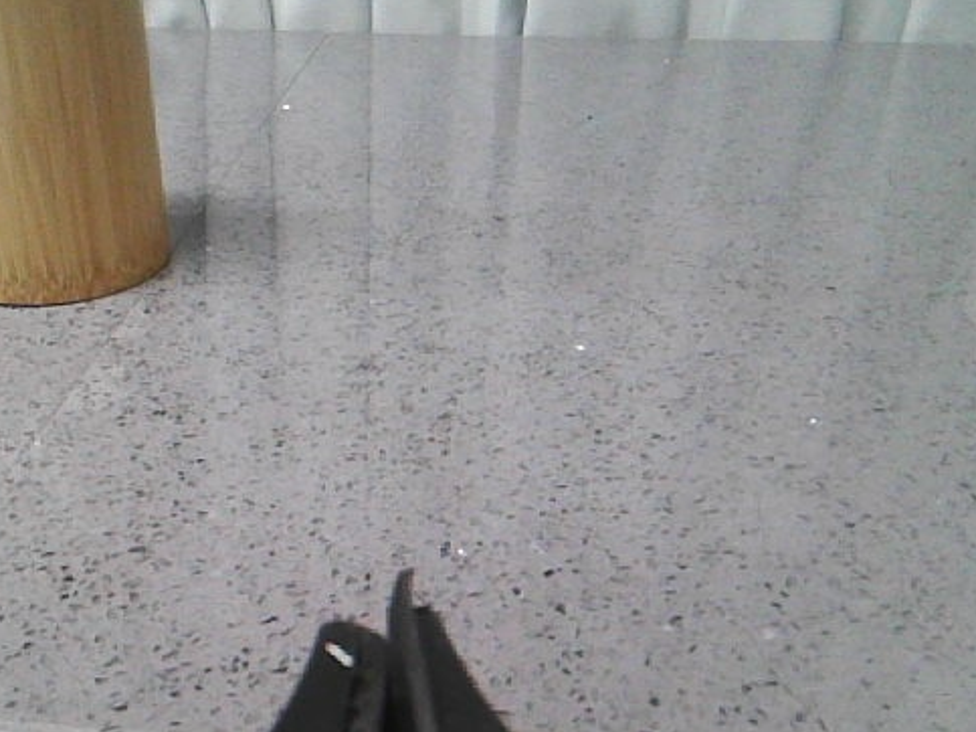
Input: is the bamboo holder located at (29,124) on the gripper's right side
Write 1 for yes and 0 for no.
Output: 0
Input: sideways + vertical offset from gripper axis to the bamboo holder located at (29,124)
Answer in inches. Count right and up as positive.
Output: [-4.2, 1.9]
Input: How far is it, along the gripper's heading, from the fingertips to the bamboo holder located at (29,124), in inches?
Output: 8.6
